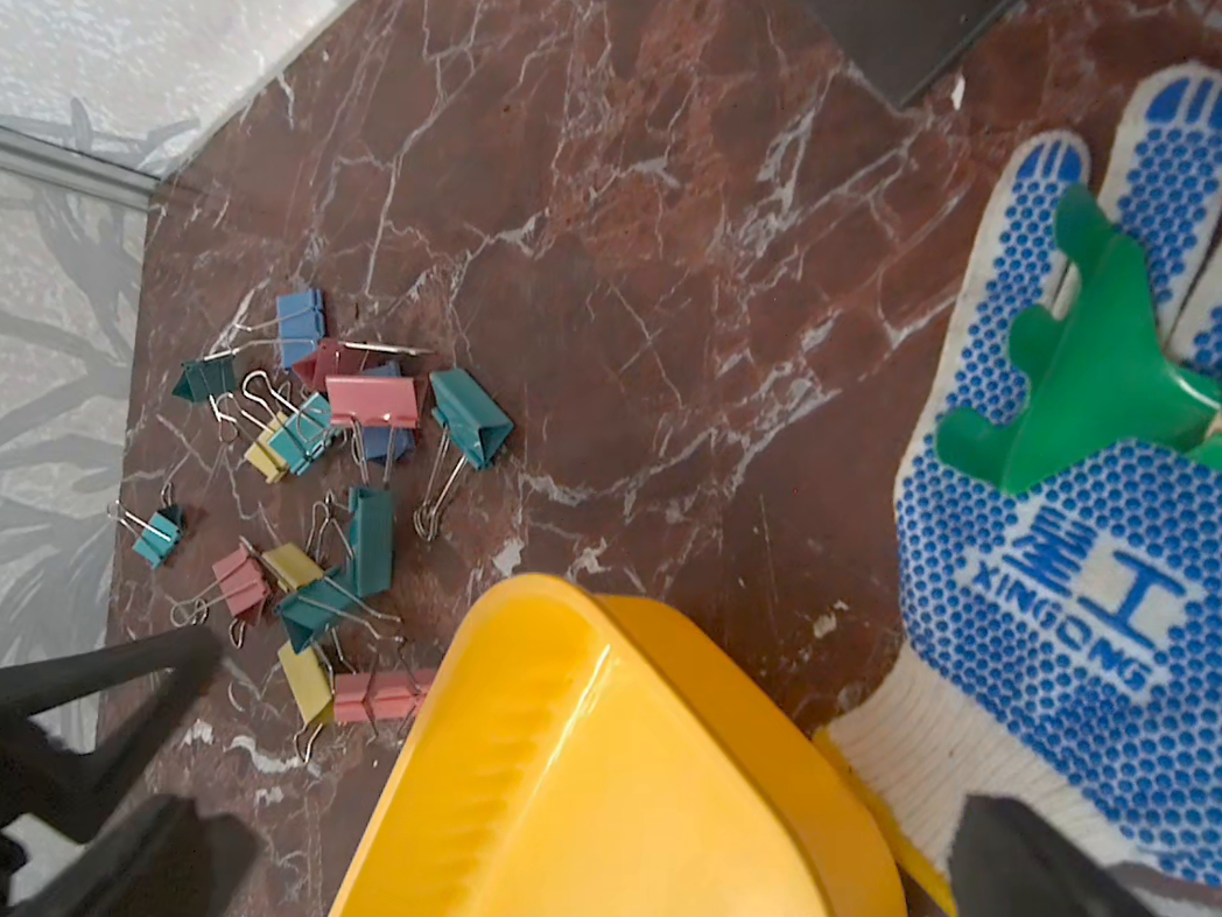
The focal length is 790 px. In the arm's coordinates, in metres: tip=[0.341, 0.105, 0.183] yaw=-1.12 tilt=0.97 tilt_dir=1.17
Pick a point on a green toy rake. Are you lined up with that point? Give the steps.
Green toy rake: at (1094, 389)
Going straight down, the gripper lands at: (1011, 679)
Error right in the image ≈ 0.029 m
Error up in the image ≈ 0.071 m
Image right, in the arm's axes = (cos(yaw), sin(yaw)) = (cos(-1.12), sin(-1.12)) = (0.436, -0.900)
Image up, in the arm's axes = (-sin(yaw), cos(yaw)) = (0.900, 0.436)
Move = error right × image right + error up × image up = 0.029 × (0.436, -0.900) + 0.071 × (0.900, 0.436) = (0.077, 0.005) m
Target = tip + move = (0.341, 0.105) + (0.077, 0.005) = (0.418, 0.110) m
Length of the move = √(0.077² + 0.005²) = 0.077 m
Lined up (within 0.02 m)? 0.077 ≥ 0.02, so no
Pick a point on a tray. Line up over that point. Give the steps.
Tray: at (571, 886)
Going straight down, the gripper lands at: (1011, 679)
Error right in the image ≈ -0.167 m
Error up in the image ≈ -0.089 m
Image right, in the arm's axes = (cos(yaw), sin(yaw)) = (cos(-1.12), sin(-1.12)) = (0.436, -0.900)
Image up, in the arm's axes = (-sin(yaw), cos(yaw)) = (0.900, 0.436)
Move = error right × image right + error up × image up = -0.167 × (0.436, -0.900) + (-0.089) × (0.900, 0.436) = (-0.153, 0.111) m
Target = tip + move = (0.341, 0.105) + (-0.153, 0.111) = (0.188, 0.216) m
Length of the move = √((-0.153)² + 0.111²) = 0.189 m
Lined up before moving (within 0.02 m)? 0.189 ≥ 0.02, so no
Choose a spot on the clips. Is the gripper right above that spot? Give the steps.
Clips: at (304, 435)
Going straight down, the gripper lands at: (1011, 679)
Error right in the image ≈ -0.386 m
Error up in the image ≈ 0.097 m
Image right, in the arm's axes = (cos(yaw), sin(yaw)) = (cos(-1.12), sin(-1.12)) = (0.436, -0.900)
Image up, in the arm's axes = (-sin(yaw), cos(yaw)) = (0.900, 0.436)
Move = error right × image right + error up × image up = -0.386 × (0.436, -0.900) + 0.097 × (0.900, 0.436) = (-0.081, 0.390) m
Target = tip + move = (0.341, 0.105) + (-0.081, 0.390) = (0.260, 0.495) m
Length of the move = √((-0.081)² + 0.390²) = 0.398 m
Lined up (within 0.02 m)? 0.398 ≥ 0.02, so no
